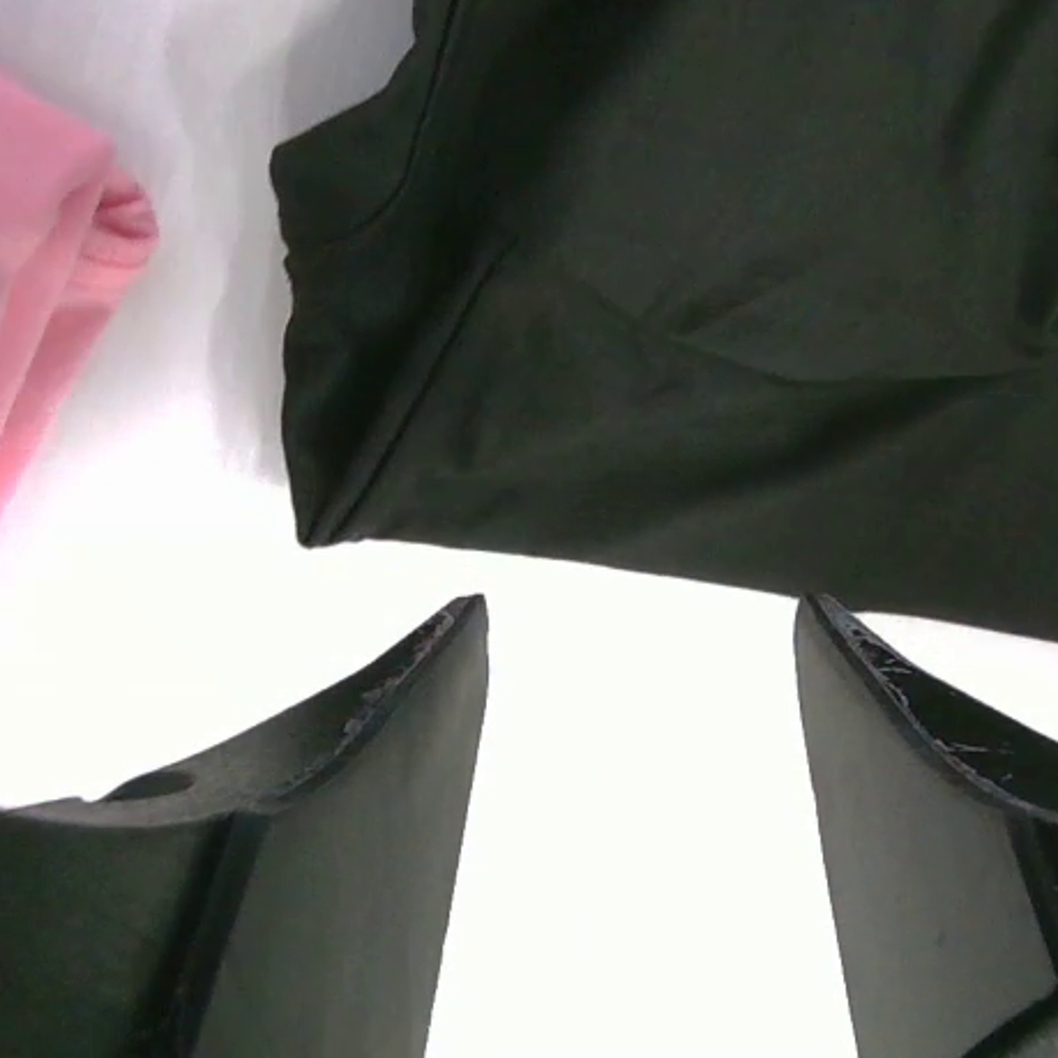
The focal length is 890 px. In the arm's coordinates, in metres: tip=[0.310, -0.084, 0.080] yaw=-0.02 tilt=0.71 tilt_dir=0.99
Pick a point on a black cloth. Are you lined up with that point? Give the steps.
Black cloth: at (932, 284)
Where the gripper would land, going straight down: (538, 512)
Gap right in the picture ~ 0.107 m
Gap up in the picture ~ 0.047 m
Picture right, in the arm's axes = (cos(yaw), sin(yaw)) = (cos(-0.02), sin(-0.02)) = (1.000, -0.020)
Picture up, in the arm's axes = (-sin(yaw), cos(yaw)) = (0.020, 1.000)
Move = gap right * picture right + gap up * picture up = 0.107 * (1.000, -0.020) + 0.047 * (0.020, 1.000) = (0.108, 0.045) m
Target = tip + move = (0.310, -0.084) + (0.108, 0.045) = (0.418, -0.039) m
Distance to move = sqrt(0.108**2 + 0.045**2) = 0.117 m
Lined up (within 0.02 m)? 0.117 >= 0.02, so no
